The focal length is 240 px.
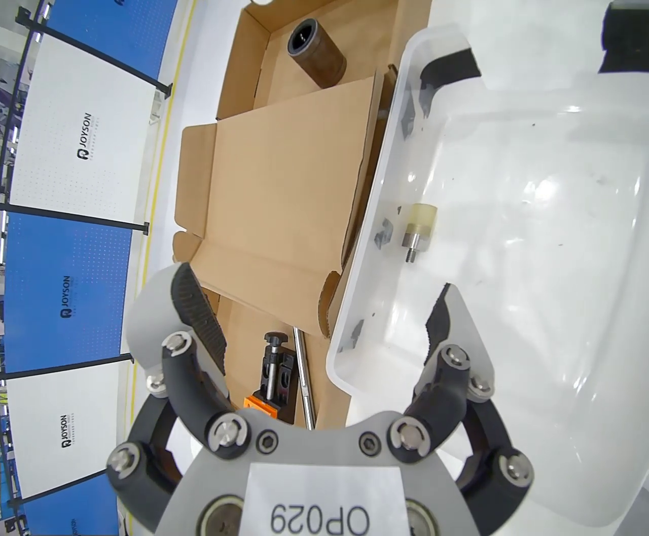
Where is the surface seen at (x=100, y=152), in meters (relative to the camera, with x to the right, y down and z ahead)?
(-1.985, -1.120, 2.137)

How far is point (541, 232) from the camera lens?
0.20 metres

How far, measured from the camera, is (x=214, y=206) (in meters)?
0.41

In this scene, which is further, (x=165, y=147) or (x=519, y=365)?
(x=165, y=147)

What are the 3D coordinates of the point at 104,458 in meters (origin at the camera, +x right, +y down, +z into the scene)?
(-2.349, 2.095, 2.502)

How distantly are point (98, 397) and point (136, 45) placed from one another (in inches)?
140.40

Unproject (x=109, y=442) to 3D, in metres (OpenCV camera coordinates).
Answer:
(-2.299, 1.919, 2.539)

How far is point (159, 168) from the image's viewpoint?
7.896ft

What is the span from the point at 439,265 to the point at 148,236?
2908 millimetres

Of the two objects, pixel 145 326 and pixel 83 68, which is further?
pixel 83 68

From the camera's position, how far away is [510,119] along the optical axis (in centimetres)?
21.6

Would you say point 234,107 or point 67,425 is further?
point 67,425

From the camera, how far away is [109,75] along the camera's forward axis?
6.671 feet

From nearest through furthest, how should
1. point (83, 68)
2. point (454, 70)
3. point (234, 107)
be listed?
point (454, 70), point (234, 107), point (83, 68)

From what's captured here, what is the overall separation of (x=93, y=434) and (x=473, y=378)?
377.0 centimetres

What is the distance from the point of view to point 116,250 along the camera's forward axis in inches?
95.48

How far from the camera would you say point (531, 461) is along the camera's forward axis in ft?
0.63

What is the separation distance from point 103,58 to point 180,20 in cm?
91.1

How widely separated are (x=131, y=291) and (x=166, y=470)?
3.19 m

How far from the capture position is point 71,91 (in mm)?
1845

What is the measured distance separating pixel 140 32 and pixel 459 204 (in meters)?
3.44

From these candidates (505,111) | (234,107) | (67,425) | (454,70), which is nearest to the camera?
(454,70)

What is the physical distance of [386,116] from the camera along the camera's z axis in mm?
241
